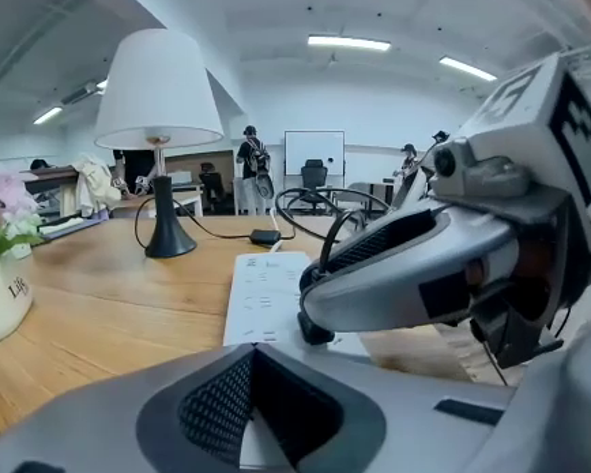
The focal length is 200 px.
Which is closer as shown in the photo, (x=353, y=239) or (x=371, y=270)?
(x=371, y=270)

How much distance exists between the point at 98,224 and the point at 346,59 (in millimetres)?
4665

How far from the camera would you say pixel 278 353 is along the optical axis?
9.3cm

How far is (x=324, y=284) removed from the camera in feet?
0.33

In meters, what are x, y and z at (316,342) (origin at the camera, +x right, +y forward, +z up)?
(0.015, 0.122, -0.067)

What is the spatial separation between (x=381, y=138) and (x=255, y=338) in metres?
4.69

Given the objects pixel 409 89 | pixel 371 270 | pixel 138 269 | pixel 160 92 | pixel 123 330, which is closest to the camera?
pixel 371 270

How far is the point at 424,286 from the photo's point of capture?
7.7cm

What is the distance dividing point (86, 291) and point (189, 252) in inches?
6.83

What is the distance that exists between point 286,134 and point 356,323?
4294mm

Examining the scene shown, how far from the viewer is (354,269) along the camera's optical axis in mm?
99

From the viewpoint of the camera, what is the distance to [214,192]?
11.805 ft

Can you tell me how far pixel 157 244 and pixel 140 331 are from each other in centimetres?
20.2

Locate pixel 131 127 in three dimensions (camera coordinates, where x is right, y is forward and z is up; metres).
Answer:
(-0.190, 0.182, 0.135)

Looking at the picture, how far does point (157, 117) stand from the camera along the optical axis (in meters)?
0.20

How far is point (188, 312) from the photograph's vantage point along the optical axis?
175 millimetres

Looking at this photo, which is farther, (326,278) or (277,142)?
(277,142)

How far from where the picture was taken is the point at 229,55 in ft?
8.16

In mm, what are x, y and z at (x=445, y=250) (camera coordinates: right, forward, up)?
(61, 77, -5)

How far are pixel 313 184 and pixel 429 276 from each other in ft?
13.21

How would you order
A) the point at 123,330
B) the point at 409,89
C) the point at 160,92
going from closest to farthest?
the point at 123,330 < the point at 160,92 < the point at 409,89

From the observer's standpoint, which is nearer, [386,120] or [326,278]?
[326,278]

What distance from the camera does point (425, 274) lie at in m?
0.08
